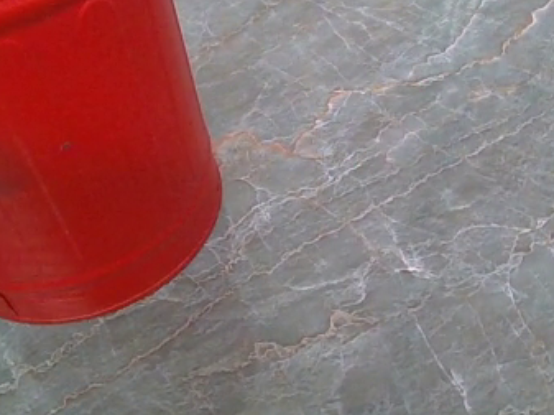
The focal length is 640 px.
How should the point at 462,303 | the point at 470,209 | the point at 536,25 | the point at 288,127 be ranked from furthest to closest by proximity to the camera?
the point at 536,25 > the point at 288,127 > the point at 470,209 > the point at 462,303

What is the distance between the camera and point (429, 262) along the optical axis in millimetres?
193

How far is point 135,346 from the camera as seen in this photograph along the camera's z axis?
0.599 feet

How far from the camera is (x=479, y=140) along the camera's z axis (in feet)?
0.738

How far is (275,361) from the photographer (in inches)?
6.92

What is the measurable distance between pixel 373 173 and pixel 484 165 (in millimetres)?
38

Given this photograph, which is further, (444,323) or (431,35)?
(431,35)

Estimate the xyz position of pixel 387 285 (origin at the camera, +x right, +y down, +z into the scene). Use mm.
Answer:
(33, 23, 189)

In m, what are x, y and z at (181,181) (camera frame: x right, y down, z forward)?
(-0.026, -0.007, 0.180)

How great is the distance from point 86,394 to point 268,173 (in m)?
0.092

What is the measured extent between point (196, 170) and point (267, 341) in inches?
2.08

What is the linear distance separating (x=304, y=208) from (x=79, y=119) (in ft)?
0.290

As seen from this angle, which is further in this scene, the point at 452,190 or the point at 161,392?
the point at 452,190

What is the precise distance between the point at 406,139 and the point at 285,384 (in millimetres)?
102

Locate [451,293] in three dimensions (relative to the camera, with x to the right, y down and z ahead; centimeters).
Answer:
(5.1, 2.5, 18.5)

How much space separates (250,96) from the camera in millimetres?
249

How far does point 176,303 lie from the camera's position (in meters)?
0.190

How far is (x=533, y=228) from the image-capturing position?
0.198 metres

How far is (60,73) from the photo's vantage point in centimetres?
13.2

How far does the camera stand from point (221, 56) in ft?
0.876

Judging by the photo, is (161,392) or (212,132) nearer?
(161,392)

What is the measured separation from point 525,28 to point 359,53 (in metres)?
0.073

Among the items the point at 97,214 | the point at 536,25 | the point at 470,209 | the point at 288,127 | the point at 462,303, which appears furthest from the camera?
the point at 536,25
